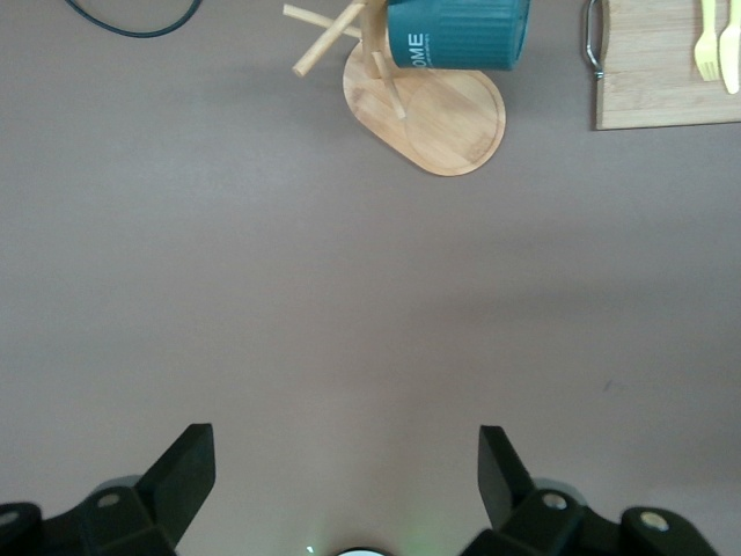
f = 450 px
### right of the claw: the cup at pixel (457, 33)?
yes

